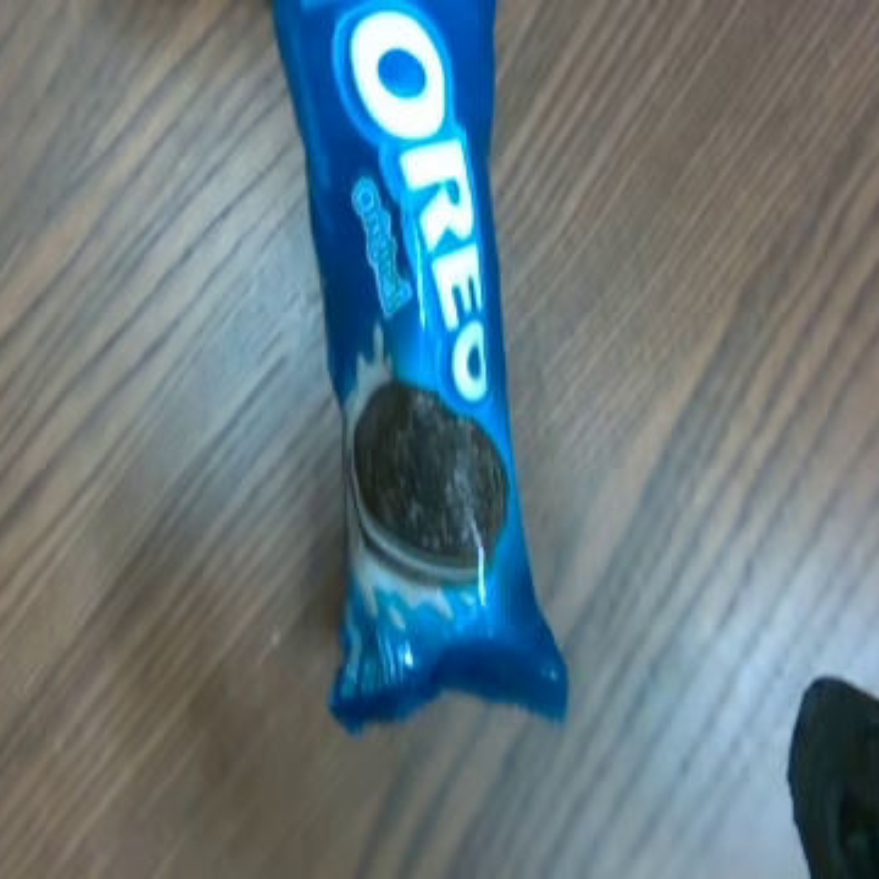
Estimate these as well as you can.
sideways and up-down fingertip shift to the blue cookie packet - Right by 0.007 meters, up by 0.071 meters.
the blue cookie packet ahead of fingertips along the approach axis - 0.120 meters.
